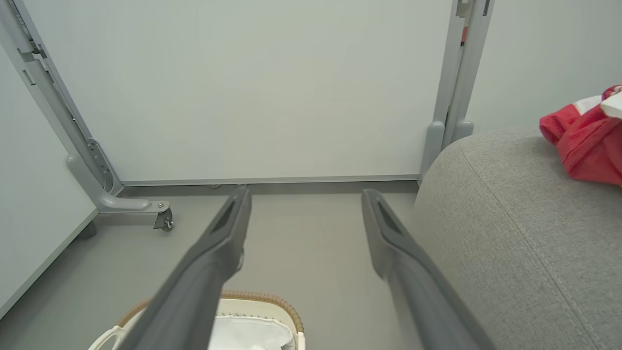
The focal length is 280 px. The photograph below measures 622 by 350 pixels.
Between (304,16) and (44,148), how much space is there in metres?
0.72

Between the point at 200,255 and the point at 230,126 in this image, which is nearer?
the point at 200,255

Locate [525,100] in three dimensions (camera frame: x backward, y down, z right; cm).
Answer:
(-68.9, -18.0, 51.4)

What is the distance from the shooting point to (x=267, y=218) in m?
0.84

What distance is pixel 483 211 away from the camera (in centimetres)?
33.4

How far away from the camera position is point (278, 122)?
2.509 feet

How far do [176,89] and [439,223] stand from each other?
0.70m

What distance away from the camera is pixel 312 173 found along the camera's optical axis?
33.25 inches

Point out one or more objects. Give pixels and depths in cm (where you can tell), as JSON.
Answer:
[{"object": "clothing", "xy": [607, 141]}, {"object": "seat", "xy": [528, 253], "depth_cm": 26.5}]

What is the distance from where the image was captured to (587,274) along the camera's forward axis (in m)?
0.23

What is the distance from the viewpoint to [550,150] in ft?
1.17

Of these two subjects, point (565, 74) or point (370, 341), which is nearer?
point (370, 341)

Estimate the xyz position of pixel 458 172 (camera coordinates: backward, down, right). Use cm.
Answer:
(-40.8, -0.3, 21.1)

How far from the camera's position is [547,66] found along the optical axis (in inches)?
25.26

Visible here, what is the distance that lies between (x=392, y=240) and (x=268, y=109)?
706mm

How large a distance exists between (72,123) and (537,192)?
108.6 cm

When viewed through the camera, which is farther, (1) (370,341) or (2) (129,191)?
(2) (129,191)

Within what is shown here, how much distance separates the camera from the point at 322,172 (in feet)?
2.75
